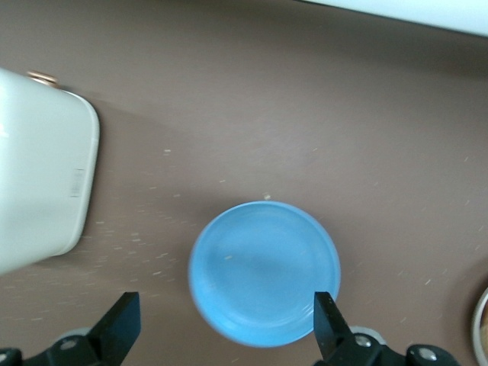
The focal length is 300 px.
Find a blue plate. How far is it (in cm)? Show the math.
Location: (261, 259)
Opposite edges: (219, 332), (306, 213)
Span in pixels = sqrt((306 - 219)**2 + (332 - 213)**2) = 147 px
Real span ~ 20.2 cm
Depth = focal length * real span / span in pixels = 300 * 20.2 / 147 = 41.2 cm
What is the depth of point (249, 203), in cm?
39.3
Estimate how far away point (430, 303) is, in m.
0.412
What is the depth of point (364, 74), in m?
0.400
